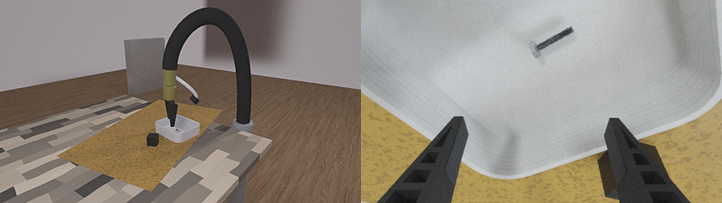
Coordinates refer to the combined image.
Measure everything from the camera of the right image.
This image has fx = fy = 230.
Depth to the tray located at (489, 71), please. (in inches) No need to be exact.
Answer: Approximately 6 inches.
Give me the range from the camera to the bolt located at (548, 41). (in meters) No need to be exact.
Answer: Approximately 0.13 meters.
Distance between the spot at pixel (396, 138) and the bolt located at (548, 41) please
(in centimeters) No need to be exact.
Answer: Approximately 16 centimeters.
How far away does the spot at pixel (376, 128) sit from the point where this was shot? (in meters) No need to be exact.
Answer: Approximately 0.19 meters.
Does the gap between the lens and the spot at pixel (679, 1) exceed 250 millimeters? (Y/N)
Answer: N.
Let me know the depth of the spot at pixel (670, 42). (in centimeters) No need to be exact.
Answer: Approximately 14 centimeters.
